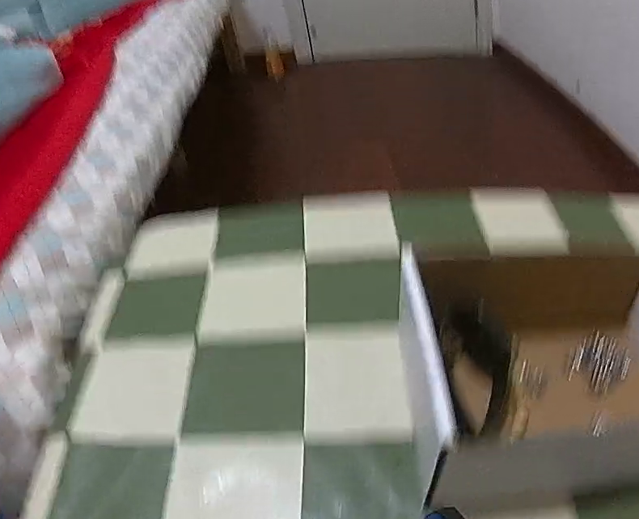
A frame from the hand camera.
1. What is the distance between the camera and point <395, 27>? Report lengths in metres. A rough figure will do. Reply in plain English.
Around 2.1 m.
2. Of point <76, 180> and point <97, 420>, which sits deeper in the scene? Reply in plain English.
Point <76, 180> is farther.
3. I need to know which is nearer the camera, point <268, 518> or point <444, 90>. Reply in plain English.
Point <268, 518> is closer.
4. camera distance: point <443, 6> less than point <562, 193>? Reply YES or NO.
NO
